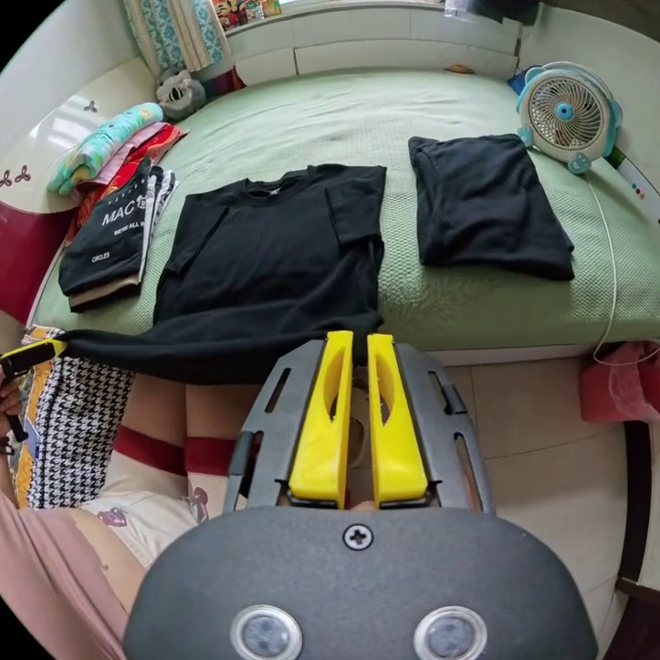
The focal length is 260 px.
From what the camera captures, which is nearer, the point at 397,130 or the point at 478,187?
the point at 478,187

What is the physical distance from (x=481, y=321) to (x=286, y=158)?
0.560m

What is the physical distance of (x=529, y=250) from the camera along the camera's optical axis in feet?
0.938

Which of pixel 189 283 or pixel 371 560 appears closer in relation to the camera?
pixel 371 560

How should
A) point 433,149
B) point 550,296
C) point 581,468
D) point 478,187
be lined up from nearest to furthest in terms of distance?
point 550,296 → point 478,187 → point 433,149 → point 581,468

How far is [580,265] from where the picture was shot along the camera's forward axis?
0.284m

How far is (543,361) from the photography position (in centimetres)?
63.9

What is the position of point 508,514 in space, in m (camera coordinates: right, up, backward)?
(0.491, -0.528, -0.491)

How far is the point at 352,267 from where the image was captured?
364 millimetres

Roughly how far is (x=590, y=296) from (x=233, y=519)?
511 millimetres

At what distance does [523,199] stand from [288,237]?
40.8 cm

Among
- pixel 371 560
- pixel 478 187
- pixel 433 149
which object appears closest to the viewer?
pixel 371 560

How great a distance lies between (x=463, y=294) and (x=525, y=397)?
1.832 feet

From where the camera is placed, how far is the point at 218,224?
473mm

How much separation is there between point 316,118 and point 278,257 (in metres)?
0.583

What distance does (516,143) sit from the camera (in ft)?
1.170

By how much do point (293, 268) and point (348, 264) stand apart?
8.4 cm

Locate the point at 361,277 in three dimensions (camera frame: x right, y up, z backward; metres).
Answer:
(0.044, 0.074, -0.356)

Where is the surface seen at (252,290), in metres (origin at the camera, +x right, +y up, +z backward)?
(-0.121, 0.061, -0.392)

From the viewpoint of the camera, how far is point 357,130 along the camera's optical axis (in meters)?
0.546

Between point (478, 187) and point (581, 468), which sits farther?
point (581, 468)

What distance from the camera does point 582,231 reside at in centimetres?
30.8

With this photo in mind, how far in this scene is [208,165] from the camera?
617 millimetres
